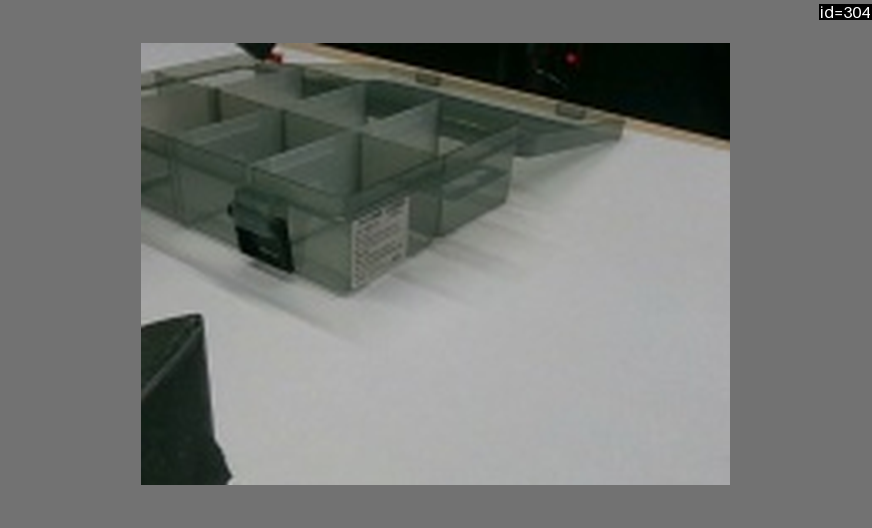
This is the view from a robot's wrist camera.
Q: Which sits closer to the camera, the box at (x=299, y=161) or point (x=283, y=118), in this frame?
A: The box at (x=299, y=161), by the look of it.
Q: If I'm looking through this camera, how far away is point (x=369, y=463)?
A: Looks like 20.1 centimeters.
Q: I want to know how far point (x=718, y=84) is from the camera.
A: Maybe 160.2 centimeters.
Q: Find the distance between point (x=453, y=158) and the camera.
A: About 30.7 centimeters.
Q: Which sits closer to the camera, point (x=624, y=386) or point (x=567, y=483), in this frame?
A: I'd say point (x=567, y=483).
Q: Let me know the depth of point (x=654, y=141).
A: Estimated at 46.4 centimeters.
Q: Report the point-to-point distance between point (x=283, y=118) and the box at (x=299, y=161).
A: Around 5.7 centimeters.
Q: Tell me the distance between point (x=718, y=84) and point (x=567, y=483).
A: I get 158.2 centimeters.
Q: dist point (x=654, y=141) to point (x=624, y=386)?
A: Around 26.3 centimeters.
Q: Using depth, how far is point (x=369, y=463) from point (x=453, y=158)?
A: Around 14.7 centimeters.
